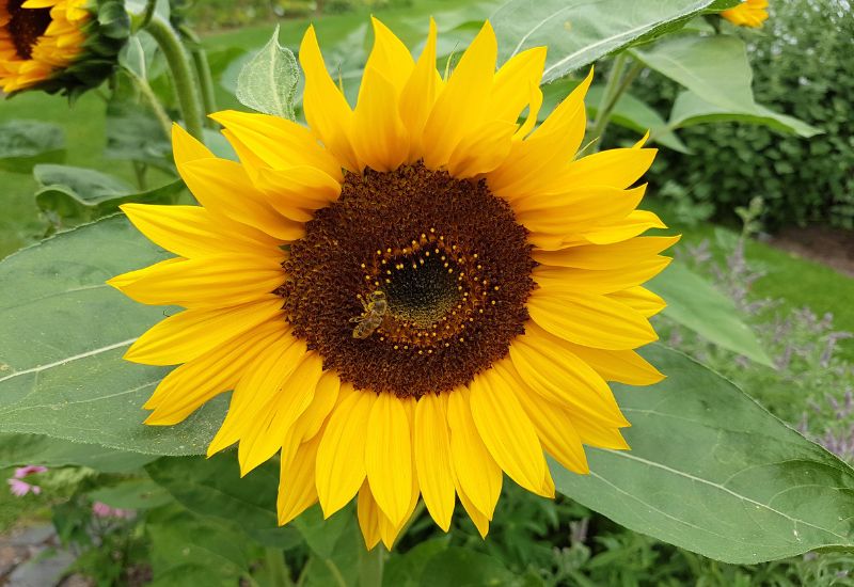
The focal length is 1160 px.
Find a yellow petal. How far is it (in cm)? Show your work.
Position in the image: (207, 281)
Edges: (109, 283), (284, 274)
Size in the image = √((284 − 109)² + (283 − 274)²) = 175 px
Actual size ≈ 4.5 cm
Distance = focal length × actual size / size in the image = 1160 × 4.5 / 175 = 29.8 cm
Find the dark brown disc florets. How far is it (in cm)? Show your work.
Position in the image: (410, 281)
Edges: (284, 304), (534, 262)
Size in the image = √((534 − 284)² + (304 − 262)²) = 254 px
Actual size ≈ 7.2 cm
Distance = focal length × actual size / size in the image = 1160 × 7.2 / 254 = 32.9 cm
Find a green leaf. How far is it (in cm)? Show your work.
Position in the image: (713, 82)
Edges: (638, 48), (811, 136)
Size in the image = √((811 − 638)² + (136 − 48)²) = 194 px
Actual size ≈ 7.0 cm
Distance = focal length × actual size / size in the image = 1160 × 7.0 / 194 = 41.9 cm
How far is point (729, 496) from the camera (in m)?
0.331
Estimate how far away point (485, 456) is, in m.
0.321
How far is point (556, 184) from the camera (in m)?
0.301
